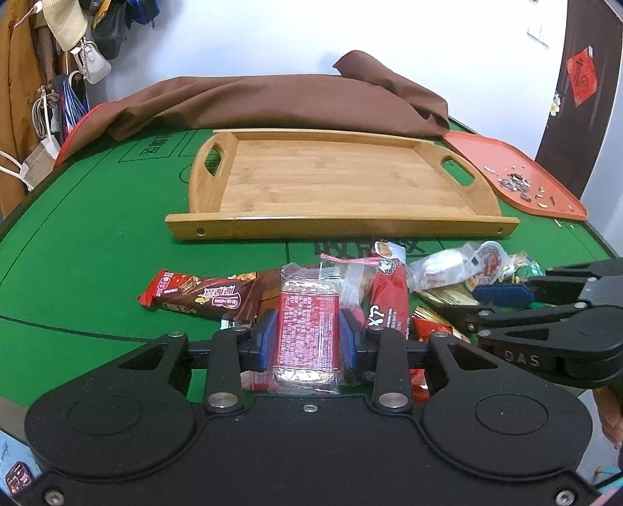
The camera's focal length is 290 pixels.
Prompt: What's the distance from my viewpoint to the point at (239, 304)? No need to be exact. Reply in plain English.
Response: That's 18 cm.

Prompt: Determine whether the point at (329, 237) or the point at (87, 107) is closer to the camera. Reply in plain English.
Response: Should be the point at (329, 237).

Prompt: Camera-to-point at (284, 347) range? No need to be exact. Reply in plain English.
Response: Somewhere near 14 cm.

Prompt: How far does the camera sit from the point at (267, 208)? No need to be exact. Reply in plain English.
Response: The depth is 29 cm.

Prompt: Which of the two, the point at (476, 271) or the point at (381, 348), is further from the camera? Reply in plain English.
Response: It's the point at (476, 271).

